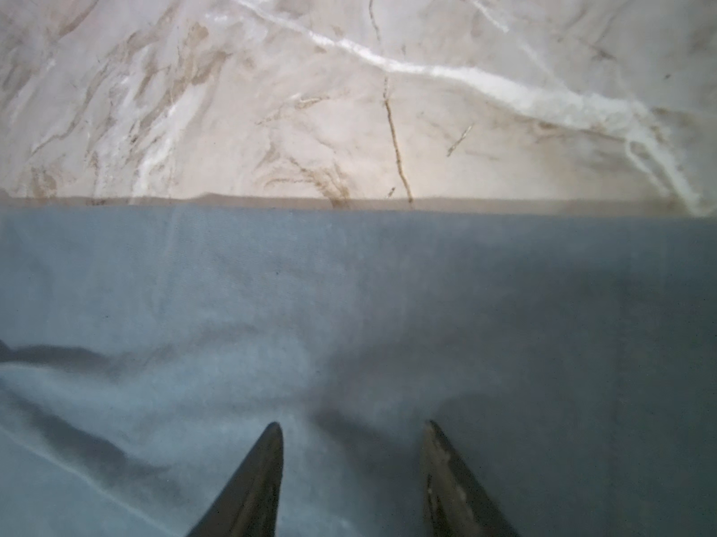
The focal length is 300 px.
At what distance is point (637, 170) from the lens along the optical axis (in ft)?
0.314

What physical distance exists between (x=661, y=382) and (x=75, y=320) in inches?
10.15

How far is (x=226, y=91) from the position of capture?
166 mm

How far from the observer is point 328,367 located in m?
0.115

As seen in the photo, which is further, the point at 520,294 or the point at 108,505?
the point at 108,505

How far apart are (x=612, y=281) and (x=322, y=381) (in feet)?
0.328

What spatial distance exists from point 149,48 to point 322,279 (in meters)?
0.207

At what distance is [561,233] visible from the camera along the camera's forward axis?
9.9 centimetres

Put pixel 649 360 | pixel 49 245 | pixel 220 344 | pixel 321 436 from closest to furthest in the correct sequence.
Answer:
pixel 649 360 → pixel 321 436 → pixel 220 344 → pixel 49 245

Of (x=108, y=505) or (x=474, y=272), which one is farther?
(x=108, y=505)

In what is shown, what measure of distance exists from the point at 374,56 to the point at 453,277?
0.335 ft

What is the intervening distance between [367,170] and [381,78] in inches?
1.65

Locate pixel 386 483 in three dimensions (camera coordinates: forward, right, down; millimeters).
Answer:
(101, 9, 67)

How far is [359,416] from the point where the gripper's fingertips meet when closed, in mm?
14

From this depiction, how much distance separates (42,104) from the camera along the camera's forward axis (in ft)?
0.776

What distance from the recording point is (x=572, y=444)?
0.287 feet

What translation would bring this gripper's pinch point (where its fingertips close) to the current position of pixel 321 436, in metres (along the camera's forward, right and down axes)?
(0.016, -0.011, 0.008)

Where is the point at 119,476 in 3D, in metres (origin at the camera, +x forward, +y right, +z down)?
(0.136, -0.109, 0.089)

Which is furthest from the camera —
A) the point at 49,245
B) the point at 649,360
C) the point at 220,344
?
the point at 49,245

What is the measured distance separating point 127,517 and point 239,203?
14.0 cm

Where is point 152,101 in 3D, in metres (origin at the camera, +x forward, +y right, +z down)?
(0.187, -0.131, -0.099)

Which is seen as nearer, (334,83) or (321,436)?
(321,436)

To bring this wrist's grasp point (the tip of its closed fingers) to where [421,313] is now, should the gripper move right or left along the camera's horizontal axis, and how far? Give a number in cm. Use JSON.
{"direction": "right", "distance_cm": 2.5}

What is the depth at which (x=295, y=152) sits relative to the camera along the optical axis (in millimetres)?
142

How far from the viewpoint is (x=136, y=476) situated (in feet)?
0.439

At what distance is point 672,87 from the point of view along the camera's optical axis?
0.097 metres

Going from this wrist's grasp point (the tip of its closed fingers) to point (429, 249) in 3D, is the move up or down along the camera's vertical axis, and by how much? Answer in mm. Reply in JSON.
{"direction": "up", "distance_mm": 56}
